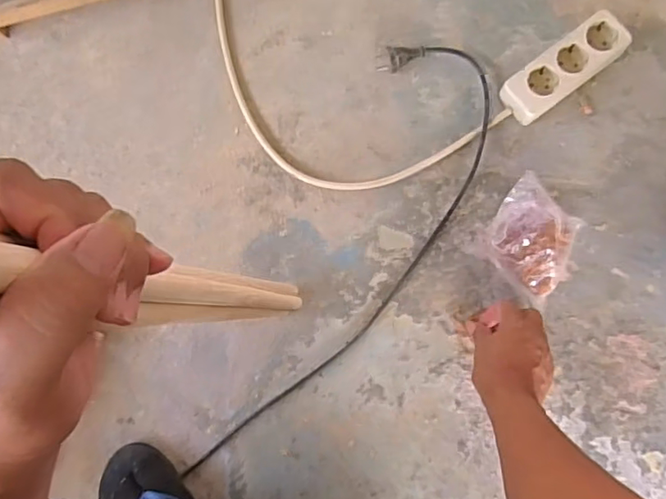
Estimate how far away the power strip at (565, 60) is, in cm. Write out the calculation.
Opposite edges: (509, 109), (622, 24)
Real size ≈ 17.7 cm
Size in pixels = √((622 - 509)² + (109 - 24)²) = 141 px
Focal length ≈ 560 px
Distance = focal length · real size / size in pixels = 560 · 17.7 / 141 = 70.3 cm
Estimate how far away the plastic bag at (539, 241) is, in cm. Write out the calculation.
Opposite edges: (579, 218), (521, 300)
Real size ≈ 12.0 cm
Size in pixels = √((579 - 521)² + (300 - 218)²) = 100 px
Distance = focal length · real size / size in pixels = 560 · 12.0 / 100 = 67.2 cm
